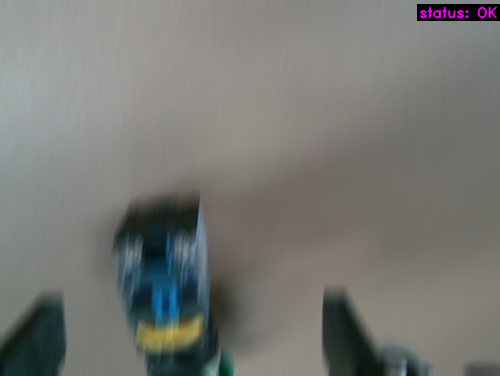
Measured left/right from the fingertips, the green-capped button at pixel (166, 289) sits 0.8cm to the left.
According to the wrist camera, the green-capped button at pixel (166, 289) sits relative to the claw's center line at 1.4cm up.
